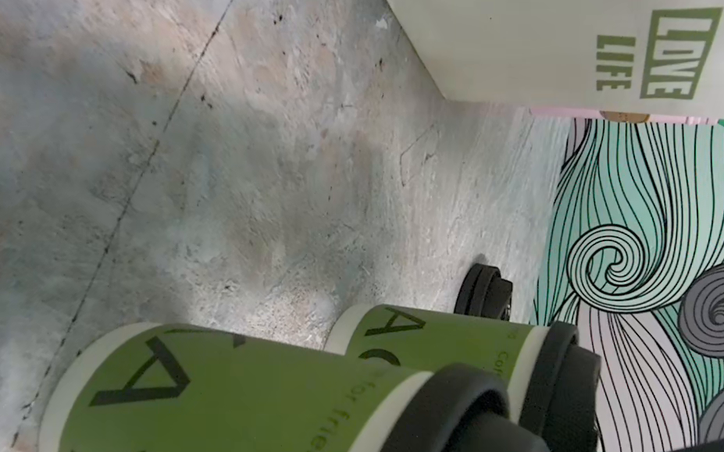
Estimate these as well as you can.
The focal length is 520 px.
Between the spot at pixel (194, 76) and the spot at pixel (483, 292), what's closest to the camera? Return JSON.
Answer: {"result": "spot at pixel (194, 76)"}
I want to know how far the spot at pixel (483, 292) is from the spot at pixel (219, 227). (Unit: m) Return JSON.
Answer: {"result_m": 0.295}
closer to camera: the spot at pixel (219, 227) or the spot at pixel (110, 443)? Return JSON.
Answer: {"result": "spot at pixel (110, 443)"}
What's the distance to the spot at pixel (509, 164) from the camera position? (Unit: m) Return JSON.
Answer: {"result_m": 0.512}
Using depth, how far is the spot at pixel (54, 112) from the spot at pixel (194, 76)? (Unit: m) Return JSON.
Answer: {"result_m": 0.048}
